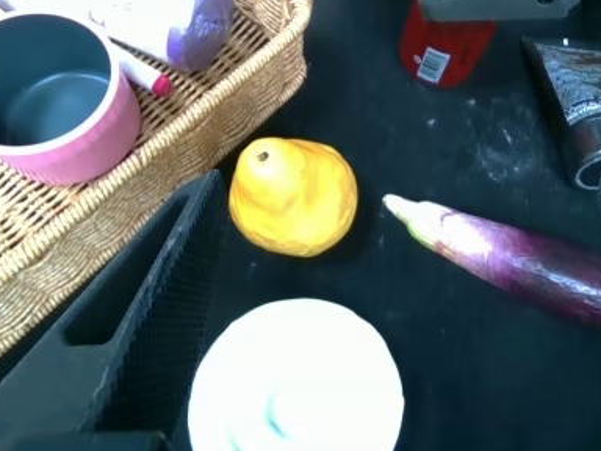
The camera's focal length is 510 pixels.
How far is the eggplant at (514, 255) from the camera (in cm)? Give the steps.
Real size ≈ 3.6 cm
Opposite edges: (504, 288), (523, 230)
Size in pixels = √((523 − 504)² + (288 − 230)²) = 61 px
Distance from the camera = focal length × real size ÷ size in pixels = 510 × 3.6 ÷ 61 = 30.1 cm
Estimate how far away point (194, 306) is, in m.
0.099
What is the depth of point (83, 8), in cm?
29.5
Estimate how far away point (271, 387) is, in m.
0.262
